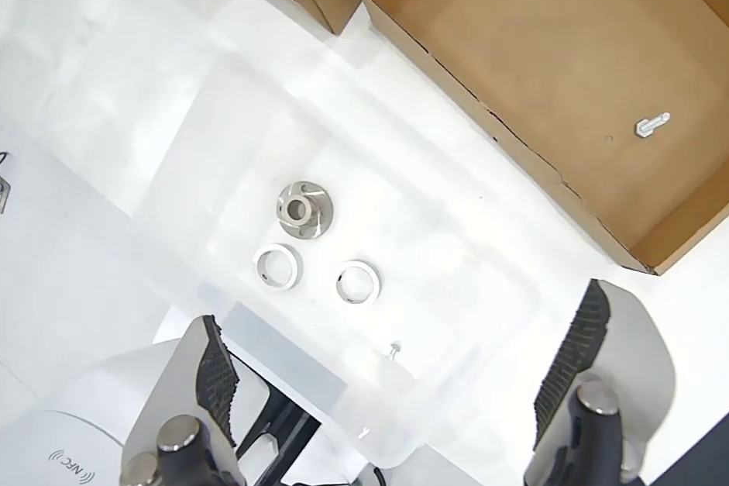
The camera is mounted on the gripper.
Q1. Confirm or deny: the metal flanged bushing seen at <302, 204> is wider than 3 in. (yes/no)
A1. No

